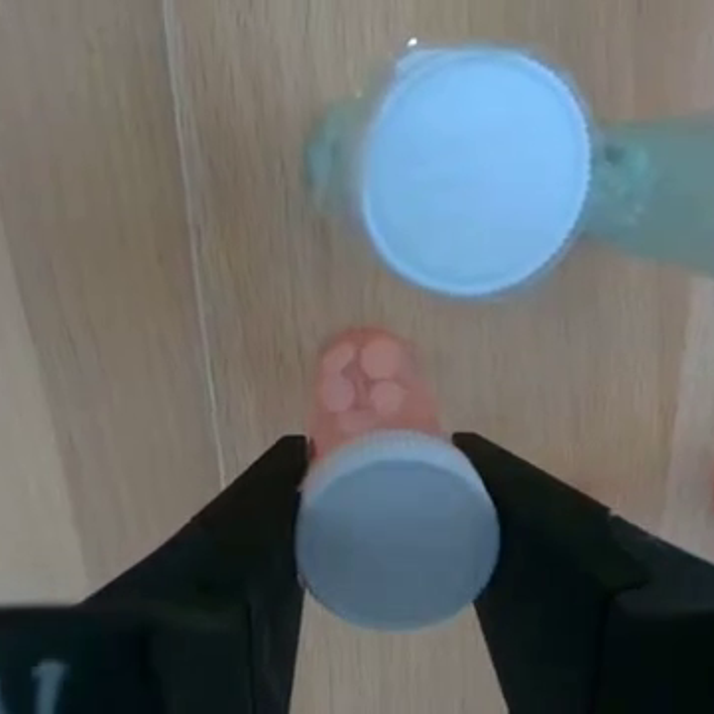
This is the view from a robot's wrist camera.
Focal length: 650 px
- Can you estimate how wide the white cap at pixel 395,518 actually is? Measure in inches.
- 1.0 inches
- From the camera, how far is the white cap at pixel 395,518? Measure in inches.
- 2.9 inches
